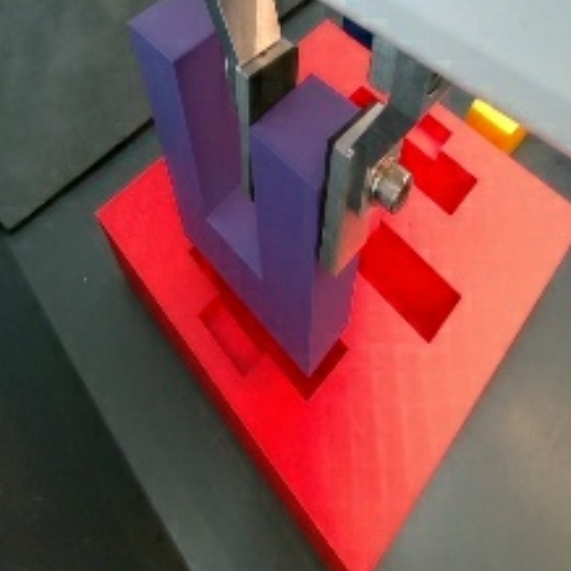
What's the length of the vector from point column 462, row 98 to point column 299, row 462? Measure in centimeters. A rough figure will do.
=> 32 cm
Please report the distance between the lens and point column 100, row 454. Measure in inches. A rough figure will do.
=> 9 in
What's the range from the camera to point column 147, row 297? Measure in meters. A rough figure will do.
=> 0.26 m
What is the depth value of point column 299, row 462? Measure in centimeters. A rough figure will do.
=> 21 cm
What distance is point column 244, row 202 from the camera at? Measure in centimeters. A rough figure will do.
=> 20 cm
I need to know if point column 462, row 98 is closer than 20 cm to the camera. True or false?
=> false
